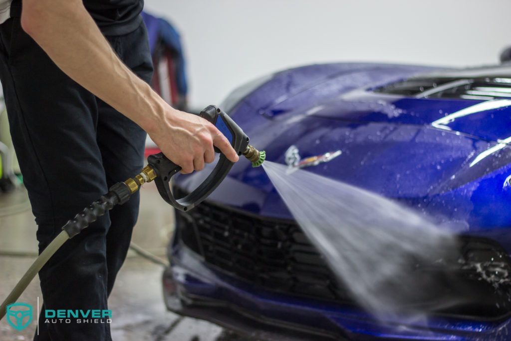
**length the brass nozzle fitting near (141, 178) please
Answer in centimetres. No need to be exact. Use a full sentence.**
The object referred to as the brass nozzle fitting near (141, 178) is roughly 6 cm long.

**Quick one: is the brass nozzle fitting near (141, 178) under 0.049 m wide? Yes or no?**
Yes

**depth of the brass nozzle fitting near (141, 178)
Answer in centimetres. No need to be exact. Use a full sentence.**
The camera is separated from the brass nozzle fitting near (141, 178) by 156 cm.

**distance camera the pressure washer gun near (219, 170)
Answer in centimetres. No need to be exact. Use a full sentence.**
The depth of the pressure washer gun near (219, 170) is 166 cm.

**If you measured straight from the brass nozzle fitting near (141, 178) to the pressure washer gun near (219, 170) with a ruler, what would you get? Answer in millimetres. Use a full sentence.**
The actual distance between the brass nozzle fitting near (141, 178) and the pressure washer gun near (219, 170) is close to 168 mm.

